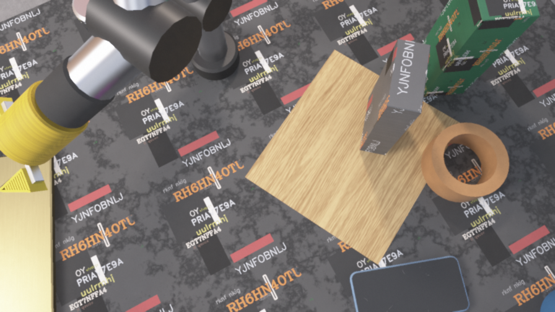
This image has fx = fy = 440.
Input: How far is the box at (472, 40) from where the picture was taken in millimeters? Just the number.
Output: 536
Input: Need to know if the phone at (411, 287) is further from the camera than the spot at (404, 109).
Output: Yes
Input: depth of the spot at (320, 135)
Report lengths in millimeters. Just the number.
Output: 685
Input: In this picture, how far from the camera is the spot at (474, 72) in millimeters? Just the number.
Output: 629
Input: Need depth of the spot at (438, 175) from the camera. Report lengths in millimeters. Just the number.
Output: 618
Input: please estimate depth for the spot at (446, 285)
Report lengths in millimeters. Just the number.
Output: 616
